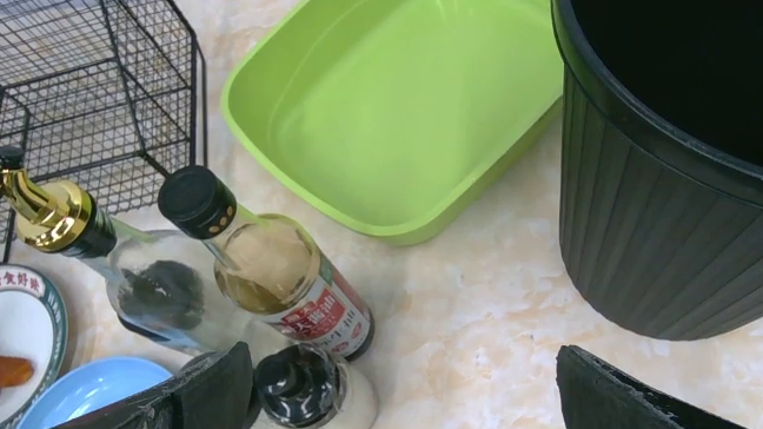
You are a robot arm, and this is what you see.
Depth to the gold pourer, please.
0.23 m
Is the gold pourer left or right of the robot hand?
left
